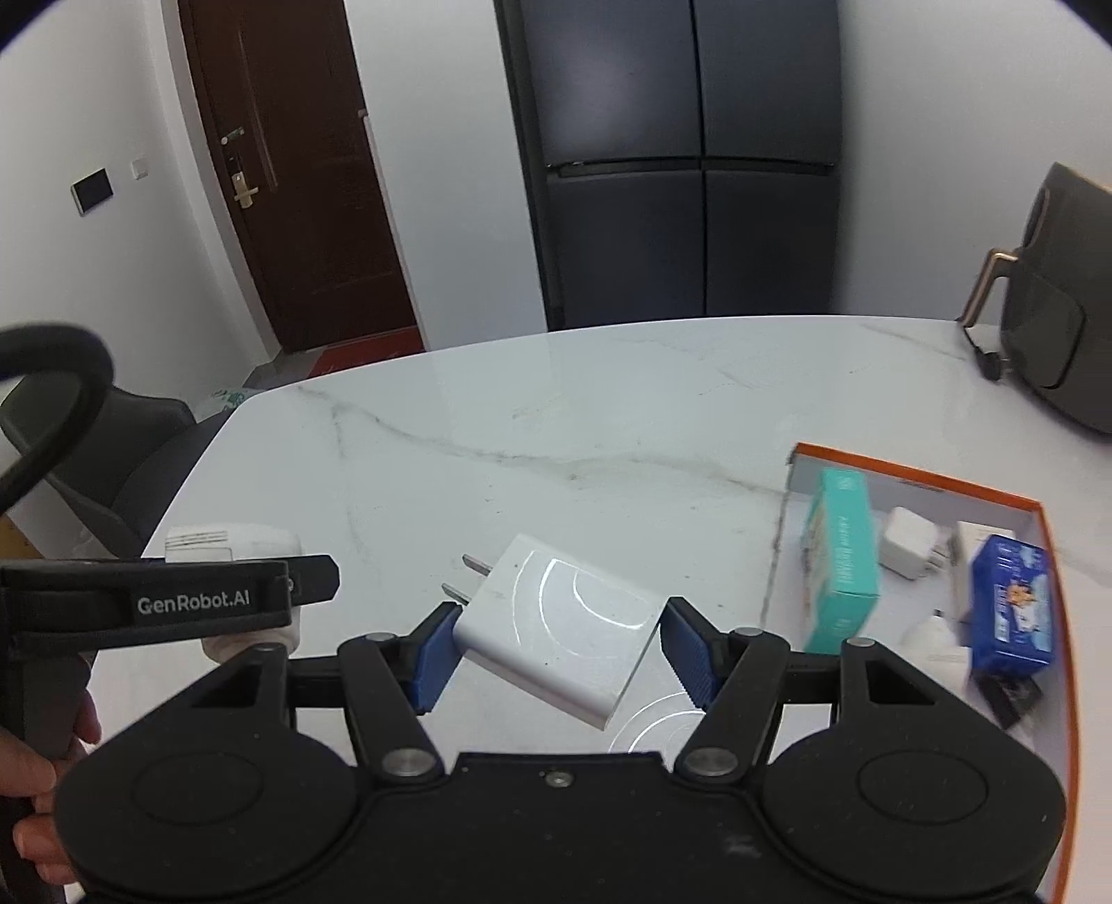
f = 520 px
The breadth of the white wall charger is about 44 mm.
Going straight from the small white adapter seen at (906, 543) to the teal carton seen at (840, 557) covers 97 mm.
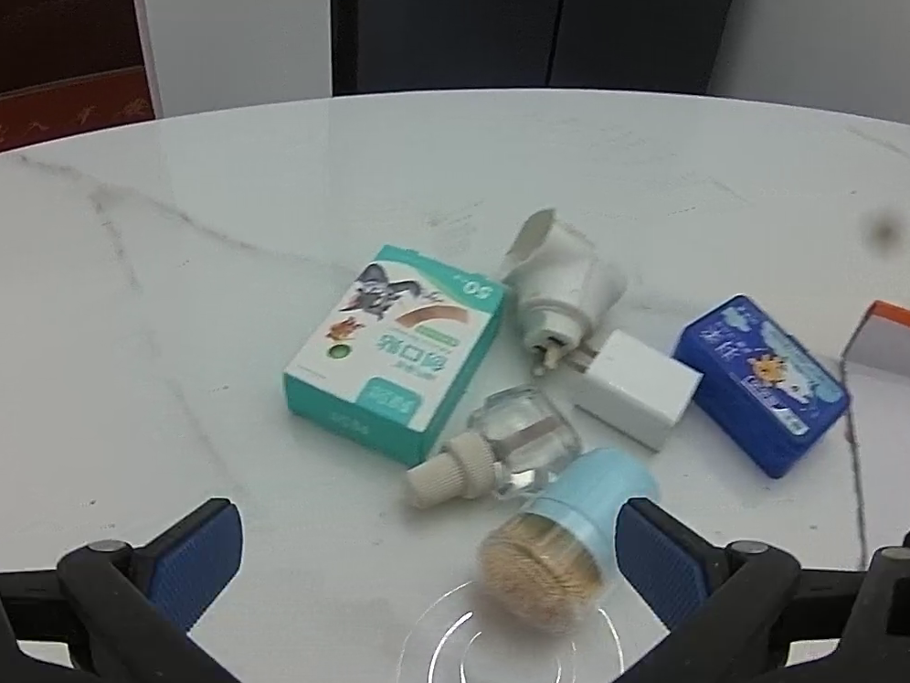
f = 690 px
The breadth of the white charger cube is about 51 mm.
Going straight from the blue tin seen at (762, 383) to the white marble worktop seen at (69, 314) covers 374 mm.
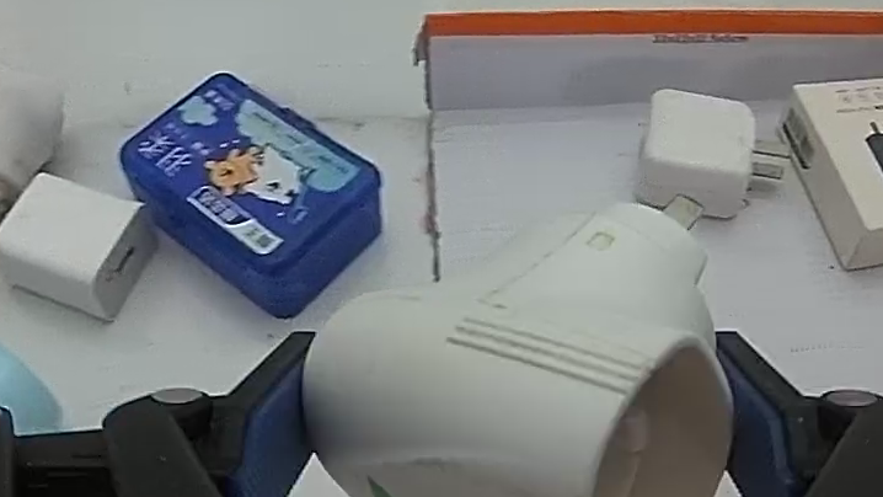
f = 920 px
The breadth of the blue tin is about 63 mm.
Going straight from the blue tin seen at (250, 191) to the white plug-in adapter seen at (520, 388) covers 223 mm.
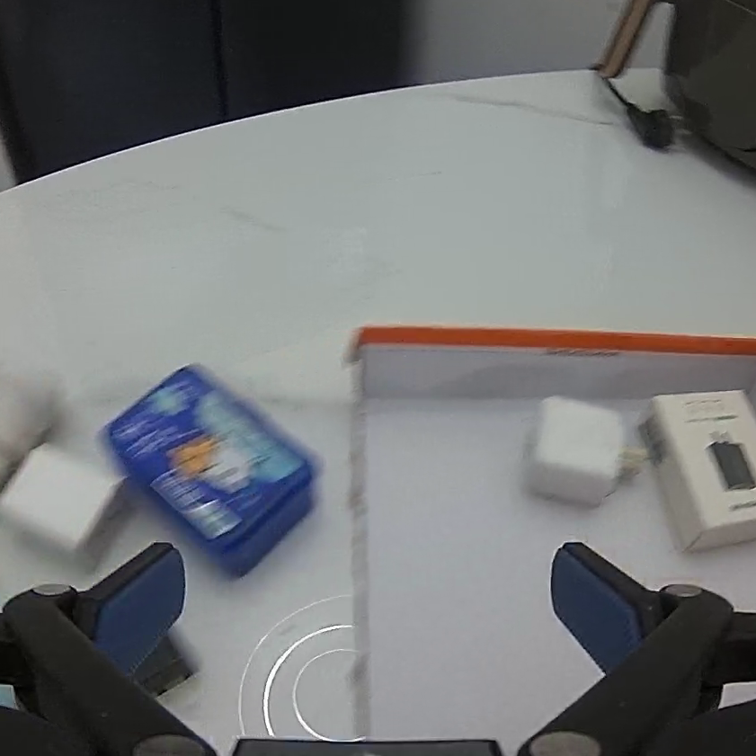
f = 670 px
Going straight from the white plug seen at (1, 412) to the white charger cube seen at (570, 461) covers 261 mm.
